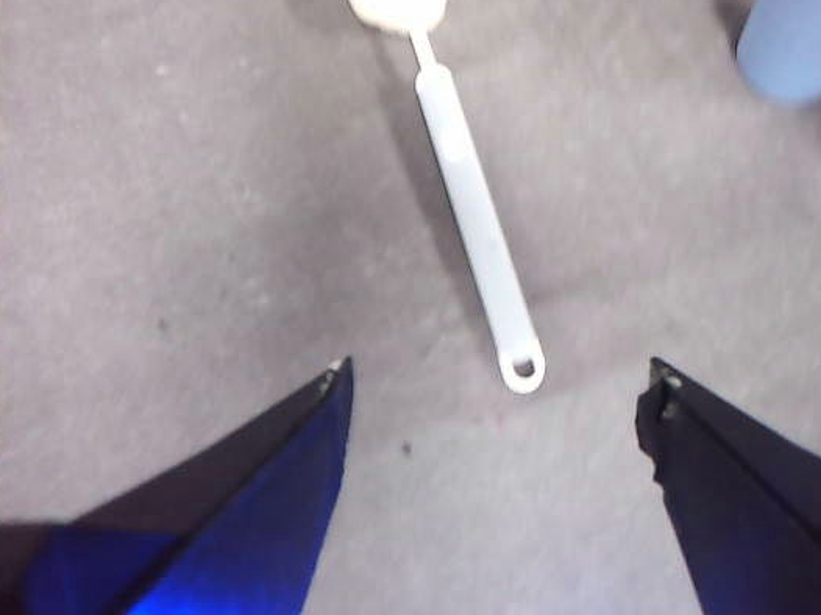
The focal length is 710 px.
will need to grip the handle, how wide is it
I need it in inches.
0.7 inches
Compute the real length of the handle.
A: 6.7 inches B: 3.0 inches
A: 6.7 inches
